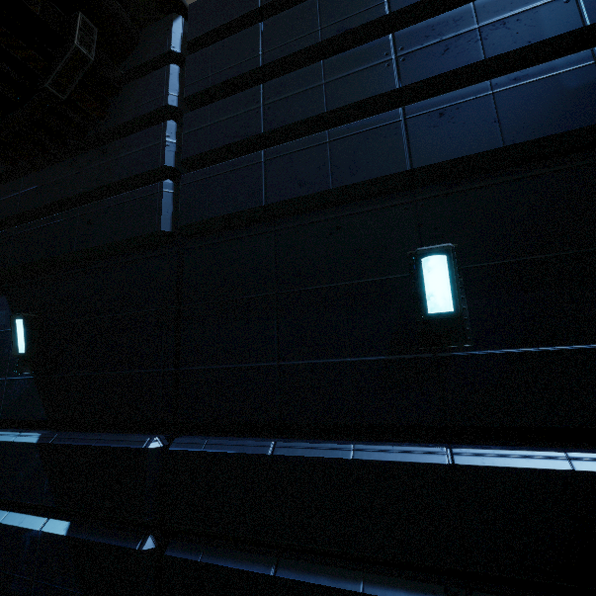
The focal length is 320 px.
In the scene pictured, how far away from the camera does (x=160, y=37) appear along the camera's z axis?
472 cm

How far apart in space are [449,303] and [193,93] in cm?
414

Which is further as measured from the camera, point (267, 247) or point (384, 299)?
point (267, 247)

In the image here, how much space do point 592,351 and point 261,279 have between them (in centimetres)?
293

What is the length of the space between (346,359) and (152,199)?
318 cm

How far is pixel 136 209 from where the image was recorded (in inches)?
164

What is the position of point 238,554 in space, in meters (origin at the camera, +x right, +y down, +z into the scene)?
(-0.54, 2.34, 2.87)

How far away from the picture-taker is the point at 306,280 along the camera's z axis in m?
3.32

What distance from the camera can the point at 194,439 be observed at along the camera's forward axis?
329 centimetres

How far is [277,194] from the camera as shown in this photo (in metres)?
3.42

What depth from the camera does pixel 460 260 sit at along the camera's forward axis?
283 cm

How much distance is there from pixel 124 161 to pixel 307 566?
5202mm

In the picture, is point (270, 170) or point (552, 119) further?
point (270, 170)

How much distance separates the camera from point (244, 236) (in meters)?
3.72

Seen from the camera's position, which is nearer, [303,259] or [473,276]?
[473,276]

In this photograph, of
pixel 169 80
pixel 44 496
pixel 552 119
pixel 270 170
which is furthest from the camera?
pixel 169 80

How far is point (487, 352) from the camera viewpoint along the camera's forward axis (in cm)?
261

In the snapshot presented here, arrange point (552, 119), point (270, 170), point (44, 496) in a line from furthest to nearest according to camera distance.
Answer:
point (44, 496) → point (270, 170) → point (552, 119)

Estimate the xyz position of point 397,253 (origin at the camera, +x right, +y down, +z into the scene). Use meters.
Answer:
(0.96, -0.43, 3.04)

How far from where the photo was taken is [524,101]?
270cm

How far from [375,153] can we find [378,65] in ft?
3.33

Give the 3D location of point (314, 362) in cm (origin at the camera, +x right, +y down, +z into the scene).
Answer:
(17, 63, 312)

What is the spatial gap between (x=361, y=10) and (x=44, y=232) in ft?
17.0
